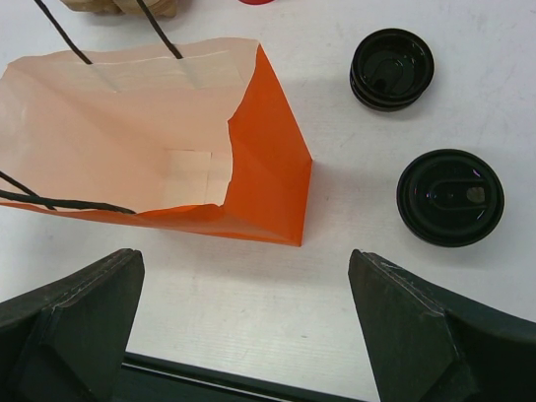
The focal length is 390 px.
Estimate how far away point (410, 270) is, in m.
0.428
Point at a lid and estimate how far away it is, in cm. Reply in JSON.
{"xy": [450, 195], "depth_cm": 33.3}
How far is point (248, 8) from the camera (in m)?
0.562
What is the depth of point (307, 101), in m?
0.505
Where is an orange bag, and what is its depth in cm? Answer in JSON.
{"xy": [190, 143], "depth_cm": 48.8}
